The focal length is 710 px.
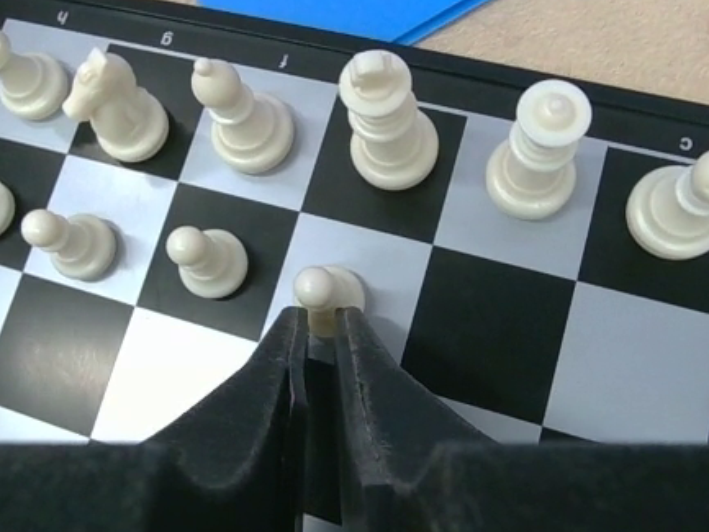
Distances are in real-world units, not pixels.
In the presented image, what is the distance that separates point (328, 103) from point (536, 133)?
0.062 m

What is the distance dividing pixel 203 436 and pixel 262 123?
0.093 metres

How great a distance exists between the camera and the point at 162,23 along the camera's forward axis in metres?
0.180

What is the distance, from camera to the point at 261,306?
0.528 feet

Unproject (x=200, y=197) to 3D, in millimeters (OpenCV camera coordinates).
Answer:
(-37, -16, 168)

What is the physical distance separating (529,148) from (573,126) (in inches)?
0.45

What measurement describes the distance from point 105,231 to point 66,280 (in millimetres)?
16

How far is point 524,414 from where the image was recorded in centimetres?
14.9

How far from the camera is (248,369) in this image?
0.353 feet

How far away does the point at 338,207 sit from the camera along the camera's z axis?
0.164m

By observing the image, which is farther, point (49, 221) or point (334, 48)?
point (334, 48)

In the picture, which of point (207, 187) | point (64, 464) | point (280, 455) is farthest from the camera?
point (207, 187)

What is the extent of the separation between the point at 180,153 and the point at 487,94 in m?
0.074

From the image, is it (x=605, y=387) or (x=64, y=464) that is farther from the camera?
(x=605, y=387)

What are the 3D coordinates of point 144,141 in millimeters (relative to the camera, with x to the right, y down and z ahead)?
(-50, -30, 168)

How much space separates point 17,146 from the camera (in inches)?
7.01

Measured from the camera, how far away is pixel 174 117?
174 millimetres

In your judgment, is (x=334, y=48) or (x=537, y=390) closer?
(x=537, y=390)

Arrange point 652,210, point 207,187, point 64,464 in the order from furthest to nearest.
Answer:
point 207,187, point 652,210, point 64,464

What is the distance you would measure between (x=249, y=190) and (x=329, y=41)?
42 millimetres

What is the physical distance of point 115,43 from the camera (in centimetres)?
18.0

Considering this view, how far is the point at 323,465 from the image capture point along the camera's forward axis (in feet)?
0.499

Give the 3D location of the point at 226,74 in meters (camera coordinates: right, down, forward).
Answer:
(-0.025, -0.038, 0.138)
